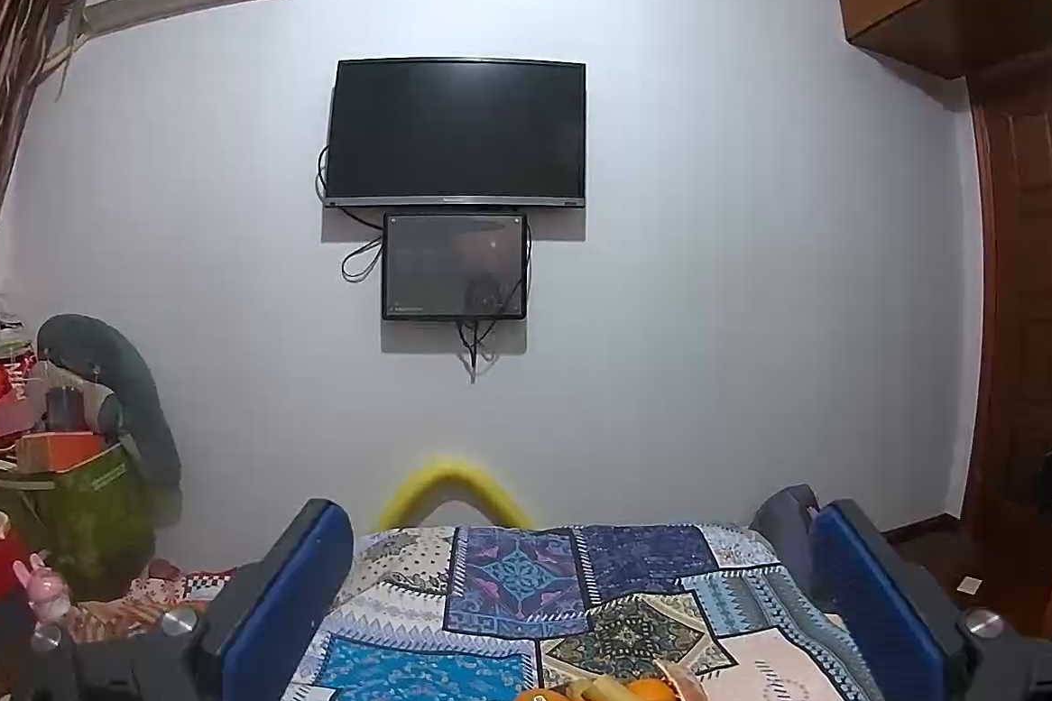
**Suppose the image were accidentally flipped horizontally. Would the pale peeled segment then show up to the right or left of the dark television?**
left

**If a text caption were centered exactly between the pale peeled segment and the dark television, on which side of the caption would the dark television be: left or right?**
left

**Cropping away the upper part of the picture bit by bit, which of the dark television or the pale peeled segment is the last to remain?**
the pale peeled segment

